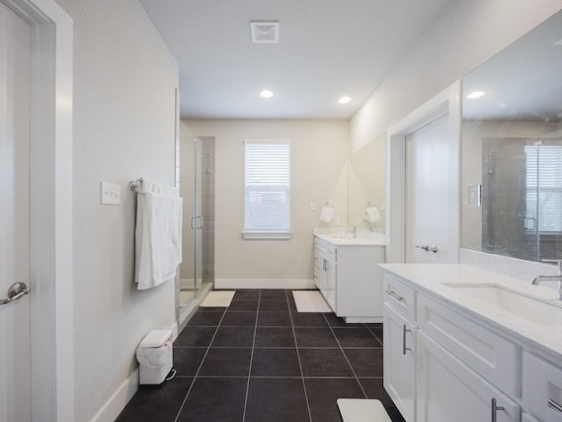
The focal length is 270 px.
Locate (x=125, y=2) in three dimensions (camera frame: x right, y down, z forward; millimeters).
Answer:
(-951, -1273, 1593)

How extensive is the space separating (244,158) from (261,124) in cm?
60

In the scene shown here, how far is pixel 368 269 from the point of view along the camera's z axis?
115 inches

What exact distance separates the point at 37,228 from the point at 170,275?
1.10 meters

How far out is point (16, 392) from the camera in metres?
0.98

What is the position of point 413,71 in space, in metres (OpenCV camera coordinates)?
(1.12, -1.19, 2.34)

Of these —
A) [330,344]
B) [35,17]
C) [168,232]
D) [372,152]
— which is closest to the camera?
[35,17]

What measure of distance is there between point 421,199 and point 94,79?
257cm

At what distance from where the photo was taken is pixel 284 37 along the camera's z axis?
2.19m

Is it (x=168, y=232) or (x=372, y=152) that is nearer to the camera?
(x=168, y=232)

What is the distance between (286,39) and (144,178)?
160 cm

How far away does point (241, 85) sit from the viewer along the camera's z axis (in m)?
3.02

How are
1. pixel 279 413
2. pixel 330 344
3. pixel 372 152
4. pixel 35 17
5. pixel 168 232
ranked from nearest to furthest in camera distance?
pixel 35 17 < pixel 279 413 < pixel 168 232 < pixel 330 344 < pixel 372 152

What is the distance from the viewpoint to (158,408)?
1.60 metres

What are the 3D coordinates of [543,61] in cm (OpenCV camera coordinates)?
(116, -66, 125)

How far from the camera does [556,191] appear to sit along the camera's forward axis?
1.20m

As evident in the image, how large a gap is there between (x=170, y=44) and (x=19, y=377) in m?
2.43

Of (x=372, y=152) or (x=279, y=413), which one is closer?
(x=279, y=413)

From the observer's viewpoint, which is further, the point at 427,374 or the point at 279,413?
the point at 279,413

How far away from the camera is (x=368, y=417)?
1.58 metres

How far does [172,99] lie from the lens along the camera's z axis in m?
2.41

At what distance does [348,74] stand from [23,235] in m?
2.93

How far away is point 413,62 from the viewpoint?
2.34 m
